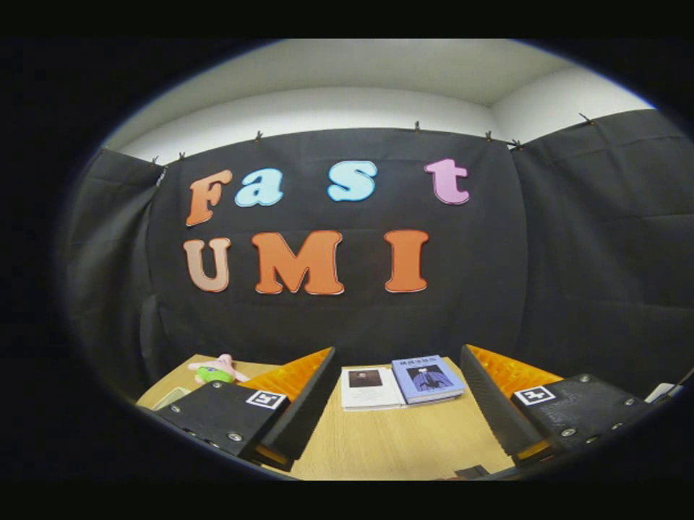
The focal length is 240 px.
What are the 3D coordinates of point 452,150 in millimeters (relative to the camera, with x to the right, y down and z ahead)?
(454, -596, 911)

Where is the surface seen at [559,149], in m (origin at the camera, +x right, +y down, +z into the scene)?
(0.872, -0.591, 0.605)

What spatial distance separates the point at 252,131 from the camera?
1201 mm

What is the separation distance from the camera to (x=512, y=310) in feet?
2.815

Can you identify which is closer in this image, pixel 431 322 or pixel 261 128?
pixel 431 322

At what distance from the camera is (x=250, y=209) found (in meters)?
0.962

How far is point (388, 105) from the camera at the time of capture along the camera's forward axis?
116.3 centimetres

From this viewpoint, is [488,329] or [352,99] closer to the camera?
[488,329]

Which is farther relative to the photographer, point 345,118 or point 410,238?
point 345,118

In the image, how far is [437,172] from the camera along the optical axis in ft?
2.977

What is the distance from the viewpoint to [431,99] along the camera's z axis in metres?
1.153

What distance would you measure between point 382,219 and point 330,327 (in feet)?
1.756

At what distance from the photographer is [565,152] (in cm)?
57.1

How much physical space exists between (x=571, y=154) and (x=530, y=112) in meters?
0.574

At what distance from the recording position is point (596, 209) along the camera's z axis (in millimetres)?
484

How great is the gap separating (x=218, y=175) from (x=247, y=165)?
0.565 feet

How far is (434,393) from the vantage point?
1.705ft

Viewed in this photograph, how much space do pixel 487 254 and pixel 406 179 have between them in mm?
507

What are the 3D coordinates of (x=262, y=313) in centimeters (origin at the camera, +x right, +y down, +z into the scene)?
(-36.9, 24.7, 93.9)

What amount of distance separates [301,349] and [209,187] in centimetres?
97.4

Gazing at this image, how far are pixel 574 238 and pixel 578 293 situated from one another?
0.852 feet
